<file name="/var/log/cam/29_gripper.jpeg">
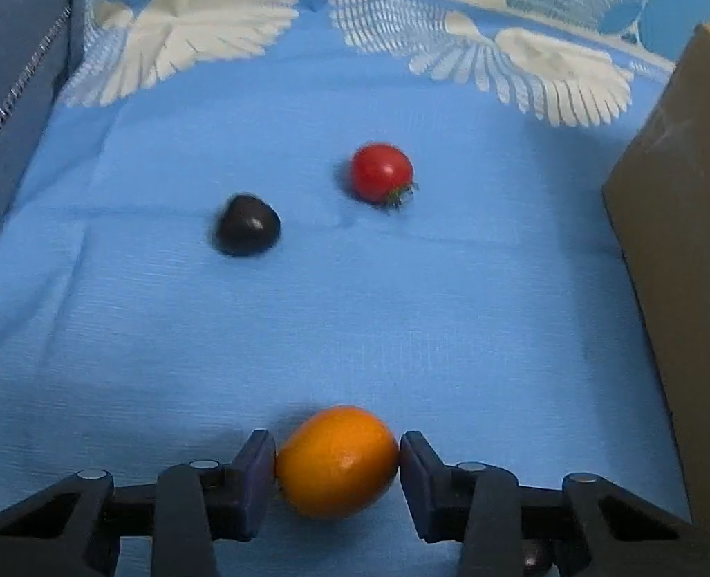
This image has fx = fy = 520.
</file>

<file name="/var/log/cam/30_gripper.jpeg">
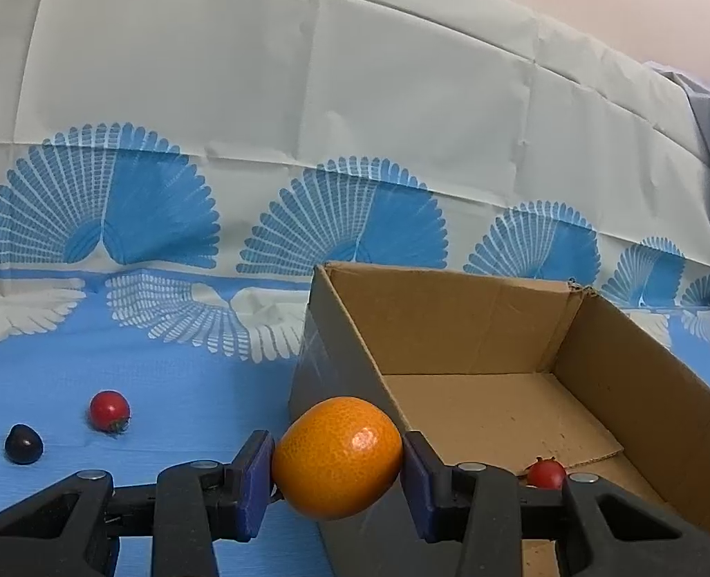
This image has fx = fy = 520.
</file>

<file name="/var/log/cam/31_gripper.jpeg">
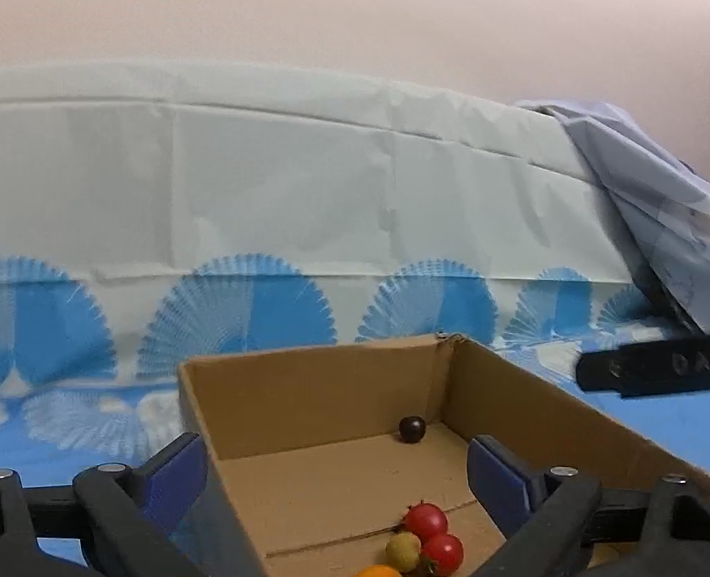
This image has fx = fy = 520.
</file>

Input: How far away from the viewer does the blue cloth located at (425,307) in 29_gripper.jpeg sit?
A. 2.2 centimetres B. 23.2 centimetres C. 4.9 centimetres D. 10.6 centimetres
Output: B
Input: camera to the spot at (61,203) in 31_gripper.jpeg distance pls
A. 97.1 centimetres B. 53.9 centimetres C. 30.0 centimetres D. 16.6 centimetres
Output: B
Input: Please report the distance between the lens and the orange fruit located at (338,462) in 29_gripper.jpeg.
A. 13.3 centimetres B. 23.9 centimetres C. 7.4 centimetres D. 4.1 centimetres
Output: A
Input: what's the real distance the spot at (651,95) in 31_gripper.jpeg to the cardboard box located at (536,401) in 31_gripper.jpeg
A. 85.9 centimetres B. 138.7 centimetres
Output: B
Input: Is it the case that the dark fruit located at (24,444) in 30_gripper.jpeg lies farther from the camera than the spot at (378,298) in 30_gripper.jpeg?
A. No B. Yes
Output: A
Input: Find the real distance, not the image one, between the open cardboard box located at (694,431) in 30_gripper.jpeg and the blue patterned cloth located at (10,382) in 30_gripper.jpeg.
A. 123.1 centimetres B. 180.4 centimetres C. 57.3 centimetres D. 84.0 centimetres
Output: C
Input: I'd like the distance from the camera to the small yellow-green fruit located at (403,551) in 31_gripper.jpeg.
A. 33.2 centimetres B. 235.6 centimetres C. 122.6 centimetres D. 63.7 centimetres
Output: A
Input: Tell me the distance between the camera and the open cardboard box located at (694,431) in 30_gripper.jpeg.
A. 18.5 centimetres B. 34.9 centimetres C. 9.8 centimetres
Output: B
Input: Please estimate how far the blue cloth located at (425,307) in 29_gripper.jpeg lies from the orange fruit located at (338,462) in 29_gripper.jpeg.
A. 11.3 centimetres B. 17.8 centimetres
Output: A
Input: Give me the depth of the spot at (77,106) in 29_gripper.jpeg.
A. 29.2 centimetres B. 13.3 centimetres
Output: A
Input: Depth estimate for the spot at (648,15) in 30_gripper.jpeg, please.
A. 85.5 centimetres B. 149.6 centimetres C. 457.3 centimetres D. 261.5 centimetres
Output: A
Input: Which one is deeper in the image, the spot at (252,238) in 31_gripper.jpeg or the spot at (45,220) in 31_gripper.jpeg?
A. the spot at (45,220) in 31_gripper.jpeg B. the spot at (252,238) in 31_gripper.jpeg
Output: B
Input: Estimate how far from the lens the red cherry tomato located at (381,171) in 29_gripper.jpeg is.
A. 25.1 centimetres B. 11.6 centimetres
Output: A
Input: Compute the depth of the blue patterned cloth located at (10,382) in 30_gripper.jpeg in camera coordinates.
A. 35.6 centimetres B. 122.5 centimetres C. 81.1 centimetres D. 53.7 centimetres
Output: A
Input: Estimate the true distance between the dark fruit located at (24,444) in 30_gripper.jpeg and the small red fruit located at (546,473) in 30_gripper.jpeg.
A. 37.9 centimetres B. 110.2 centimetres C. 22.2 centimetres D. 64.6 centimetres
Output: A
